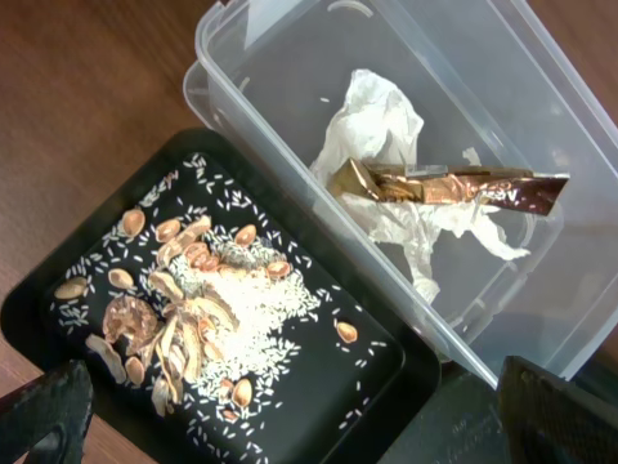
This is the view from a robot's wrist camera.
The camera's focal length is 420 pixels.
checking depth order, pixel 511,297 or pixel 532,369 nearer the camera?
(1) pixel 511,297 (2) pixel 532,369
(2) pixel 532,369
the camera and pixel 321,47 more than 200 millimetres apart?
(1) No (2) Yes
(2) Yes
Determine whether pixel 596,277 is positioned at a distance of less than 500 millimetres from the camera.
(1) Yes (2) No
(1) Yes
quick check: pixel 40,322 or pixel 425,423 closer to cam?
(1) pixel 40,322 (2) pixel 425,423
(1) pixel 40,322
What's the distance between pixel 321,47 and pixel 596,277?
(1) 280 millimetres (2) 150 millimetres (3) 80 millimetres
(1) 280 millimetres
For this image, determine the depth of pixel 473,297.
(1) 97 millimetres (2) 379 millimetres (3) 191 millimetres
(2) 379 millimetres
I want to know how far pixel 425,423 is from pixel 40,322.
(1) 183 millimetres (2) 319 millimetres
(2) 319 millimetres
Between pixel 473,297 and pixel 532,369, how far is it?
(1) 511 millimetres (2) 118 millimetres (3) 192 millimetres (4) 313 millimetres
(4) 313 millimetres
